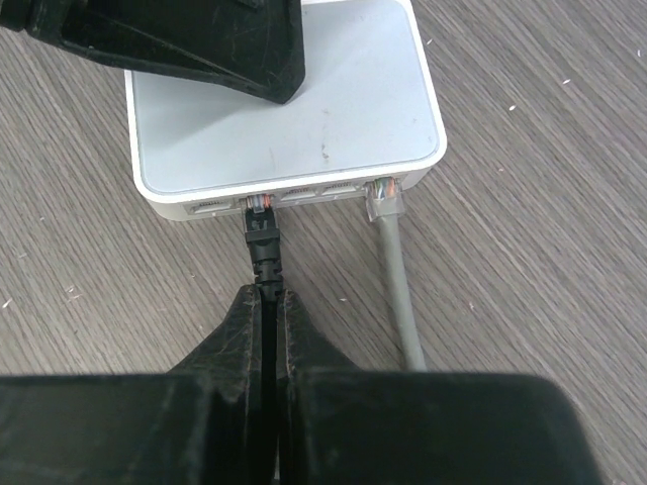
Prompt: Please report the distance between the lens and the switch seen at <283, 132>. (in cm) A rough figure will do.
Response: About 14 cm.

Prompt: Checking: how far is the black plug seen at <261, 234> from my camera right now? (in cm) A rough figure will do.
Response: About 14 cm.

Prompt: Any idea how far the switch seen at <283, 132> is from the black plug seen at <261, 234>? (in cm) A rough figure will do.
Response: About 3 cm.

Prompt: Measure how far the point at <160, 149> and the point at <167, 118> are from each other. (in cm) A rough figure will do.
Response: About 1 cm.

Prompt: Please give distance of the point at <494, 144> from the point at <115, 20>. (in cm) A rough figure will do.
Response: About 14 cm.

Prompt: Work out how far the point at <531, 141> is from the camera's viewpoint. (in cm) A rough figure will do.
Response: About 18 cm.

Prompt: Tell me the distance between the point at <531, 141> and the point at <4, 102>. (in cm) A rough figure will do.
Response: About 20 cm.

